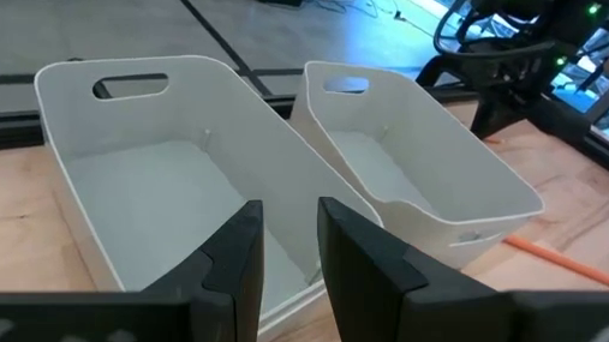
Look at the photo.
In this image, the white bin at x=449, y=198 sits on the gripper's right.
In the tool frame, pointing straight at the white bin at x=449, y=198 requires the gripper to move down.
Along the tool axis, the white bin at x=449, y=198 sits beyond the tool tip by 0.239 m.
